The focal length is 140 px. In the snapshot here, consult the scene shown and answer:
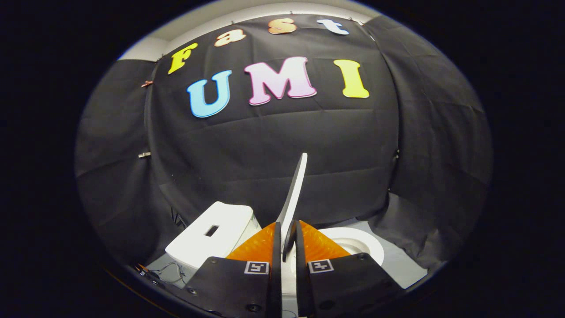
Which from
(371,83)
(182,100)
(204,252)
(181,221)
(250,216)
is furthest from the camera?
(181,221)

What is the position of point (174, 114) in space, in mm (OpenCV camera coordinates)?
(-796, -408, 728)

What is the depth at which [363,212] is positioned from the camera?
2.881 feet

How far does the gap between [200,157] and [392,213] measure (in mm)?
1390

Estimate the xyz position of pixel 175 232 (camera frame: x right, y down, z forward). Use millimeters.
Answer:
(-1117, 778, 952)

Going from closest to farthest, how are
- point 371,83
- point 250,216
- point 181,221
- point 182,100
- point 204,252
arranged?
point 204,252, point 250,216, point 371,83, point 182,100, point 181,221

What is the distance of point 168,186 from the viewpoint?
0.92m

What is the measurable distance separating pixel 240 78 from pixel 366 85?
0.70 metres

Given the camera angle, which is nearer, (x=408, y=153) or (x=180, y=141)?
(x=408, y=153)

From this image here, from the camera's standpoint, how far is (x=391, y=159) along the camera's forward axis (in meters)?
0.72

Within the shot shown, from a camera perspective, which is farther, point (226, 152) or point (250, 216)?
point (226, 152)

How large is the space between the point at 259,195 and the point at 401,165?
91.6 cm

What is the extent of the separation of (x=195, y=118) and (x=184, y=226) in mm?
1217

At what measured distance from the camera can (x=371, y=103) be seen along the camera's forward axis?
62.1 centimetres

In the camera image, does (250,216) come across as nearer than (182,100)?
Yes

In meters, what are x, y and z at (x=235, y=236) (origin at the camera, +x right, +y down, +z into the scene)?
(-0.140, 0.224, 0.335)

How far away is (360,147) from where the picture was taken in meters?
0.71

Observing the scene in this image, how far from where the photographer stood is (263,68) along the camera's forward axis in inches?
24.47

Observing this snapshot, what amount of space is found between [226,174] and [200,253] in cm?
63.8

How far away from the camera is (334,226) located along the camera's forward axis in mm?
979

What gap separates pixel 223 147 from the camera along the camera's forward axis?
77.3 centimetres

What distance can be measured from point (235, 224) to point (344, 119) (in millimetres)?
708

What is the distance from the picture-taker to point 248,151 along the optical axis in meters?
0.77
